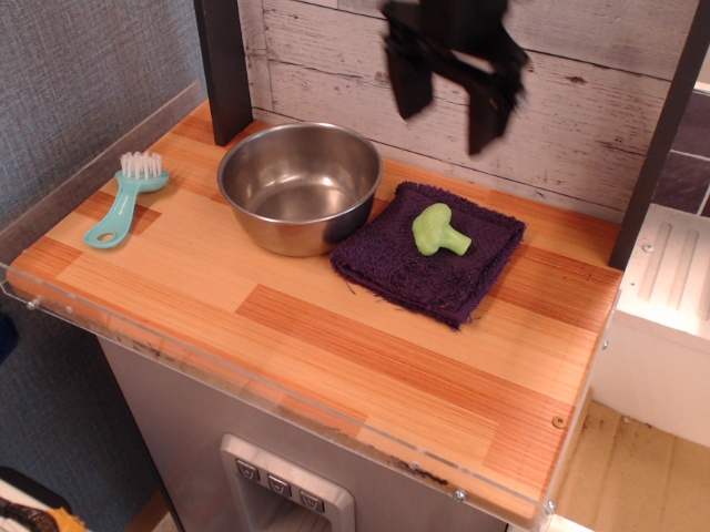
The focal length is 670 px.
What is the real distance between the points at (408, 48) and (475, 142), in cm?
6.9
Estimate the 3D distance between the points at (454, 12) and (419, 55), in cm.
5.0
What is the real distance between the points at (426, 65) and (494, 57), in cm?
5.6
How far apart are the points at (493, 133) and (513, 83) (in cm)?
4.6
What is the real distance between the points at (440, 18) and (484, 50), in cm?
2.8
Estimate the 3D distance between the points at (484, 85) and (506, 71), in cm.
1.3
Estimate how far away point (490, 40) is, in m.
0.358
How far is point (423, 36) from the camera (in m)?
0.370
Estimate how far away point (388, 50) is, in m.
0.397
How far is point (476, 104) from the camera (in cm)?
36.5
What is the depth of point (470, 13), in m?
0.354
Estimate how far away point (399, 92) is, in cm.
41.4
